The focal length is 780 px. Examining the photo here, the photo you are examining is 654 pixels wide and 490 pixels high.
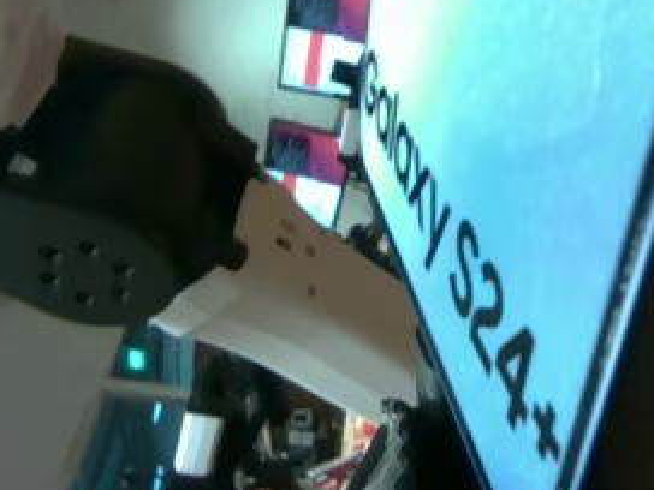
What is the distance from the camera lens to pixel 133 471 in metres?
3.843

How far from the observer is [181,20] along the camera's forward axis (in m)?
3.714

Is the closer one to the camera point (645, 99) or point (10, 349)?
point (645, 99)

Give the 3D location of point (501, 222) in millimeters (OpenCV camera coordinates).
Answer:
(15, -2, 66)

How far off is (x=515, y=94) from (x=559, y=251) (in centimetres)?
1.5

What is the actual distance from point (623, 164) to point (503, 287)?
0.022 meters

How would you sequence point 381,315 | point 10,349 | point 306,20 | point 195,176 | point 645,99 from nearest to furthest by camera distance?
point 645,99 < point 195,176 < point 381,315 < point 306,20 < point 10,349

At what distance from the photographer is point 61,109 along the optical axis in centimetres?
29.0

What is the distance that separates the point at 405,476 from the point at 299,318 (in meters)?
0.248

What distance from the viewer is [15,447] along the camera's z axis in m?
3.752

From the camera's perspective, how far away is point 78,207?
272 millimetres

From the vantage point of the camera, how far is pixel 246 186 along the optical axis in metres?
0.330

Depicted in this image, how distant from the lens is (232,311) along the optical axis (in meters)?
0.318

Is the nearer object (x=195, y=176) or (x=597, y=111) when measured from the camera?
(x=597, y=111)

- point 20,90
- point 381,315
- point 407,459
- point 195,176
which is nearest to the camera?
point 407,459

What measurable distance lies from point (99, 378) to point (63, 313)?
3.864 metres

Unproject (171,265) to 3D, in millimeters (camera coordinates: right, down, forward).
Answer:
(-51, 6, 285)

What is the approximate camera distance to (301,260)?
1.078 ft

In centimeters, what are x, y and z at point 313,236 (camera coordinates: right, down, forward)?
(-0.4, -0.4, 34.2)

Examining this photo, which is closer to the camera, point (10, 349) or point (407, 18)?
point (407, 18)

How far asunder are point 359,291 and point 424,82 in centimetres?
25.9

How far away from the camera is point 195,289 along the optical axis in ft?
1.009

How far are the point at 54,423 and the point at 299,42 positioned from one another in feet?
7.068
